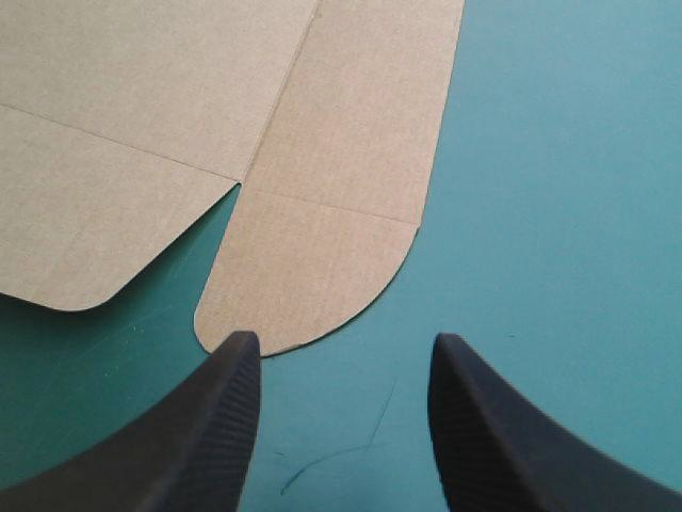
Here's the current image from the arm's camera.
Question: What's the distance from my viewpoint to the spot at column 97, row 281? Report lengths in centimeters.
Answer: 23.4 cm

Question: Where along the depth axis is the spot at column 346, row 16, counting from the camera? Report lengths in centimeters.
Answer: 34.7 cm

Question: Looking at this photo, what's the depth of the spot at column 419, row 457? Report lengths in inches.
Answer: 8.4 in

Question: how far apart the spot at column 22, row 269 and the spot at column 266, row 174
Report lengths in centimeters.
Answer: 12.0 cm

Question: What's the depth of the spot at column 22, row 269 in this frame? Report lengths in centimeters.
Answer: 23.4 cm

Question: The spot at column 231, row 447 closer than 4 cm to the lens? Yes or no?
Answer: no

